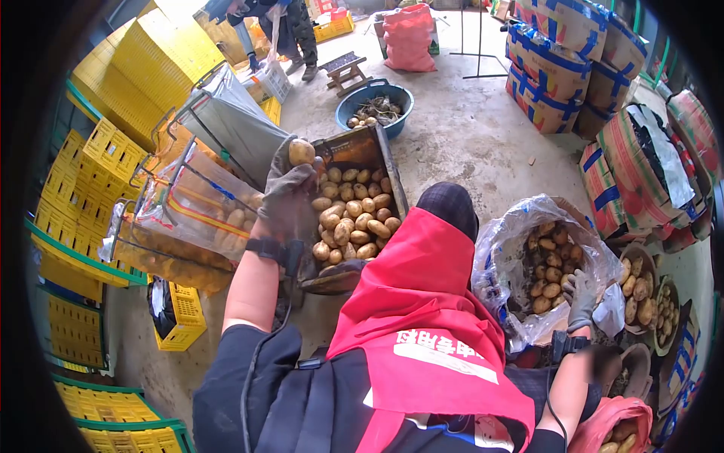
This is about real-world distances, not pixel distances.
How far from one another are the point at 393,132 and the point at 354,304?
2.775 ft

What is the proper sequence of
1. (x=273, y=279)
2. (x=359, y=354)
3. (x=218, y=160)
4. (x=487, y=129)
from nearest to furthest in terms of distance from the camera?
(x=359, y=354) < (x=273, y=279) < (x=218, y=160) < (x=487, y=129)

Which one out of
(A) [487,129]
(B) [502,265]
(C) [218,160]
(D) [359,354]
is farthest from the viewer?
(A) [487,129]

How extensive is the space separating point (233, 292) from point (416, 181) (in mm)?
880

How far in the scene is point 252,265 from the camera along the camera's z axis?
1.160 feet

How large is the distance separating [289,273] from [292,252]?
0.131ft

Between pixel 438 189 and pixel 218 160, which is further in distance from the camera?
pixel 218 160

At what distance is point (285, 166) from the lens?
1.308ft

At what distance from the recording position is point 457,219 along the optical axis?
0.459m

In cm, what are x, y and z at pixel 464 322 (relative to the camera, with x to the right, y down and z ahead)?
(17.8, 17.0, 42.9)

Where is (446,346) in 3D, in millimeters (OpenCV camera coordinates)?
(127, 199, 381)

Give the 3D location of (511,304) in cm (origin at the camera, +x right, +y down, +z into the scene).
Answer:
(51.3, 25.1, 75.3)

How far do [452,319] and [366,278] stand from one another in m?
0.204

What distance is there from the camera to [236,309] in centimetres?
32.5

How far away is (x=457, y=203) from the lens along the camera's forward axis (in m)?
0.457

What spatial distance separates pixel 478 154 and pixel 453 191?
0.688 meters

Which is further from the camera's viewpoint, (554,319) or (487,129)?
(487,129)

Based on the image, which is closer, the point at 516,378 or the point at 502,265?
the point at 516,378

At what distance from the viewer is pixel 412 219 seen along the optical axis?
50.0 centimetres

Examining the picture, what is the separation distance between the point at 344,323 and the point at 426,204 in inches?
12.60

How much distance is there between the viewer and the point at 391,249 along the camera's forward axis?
1.675 feet

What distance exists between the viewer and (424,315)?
41.6cm

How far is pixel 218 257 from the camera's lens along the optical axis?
1012 mm
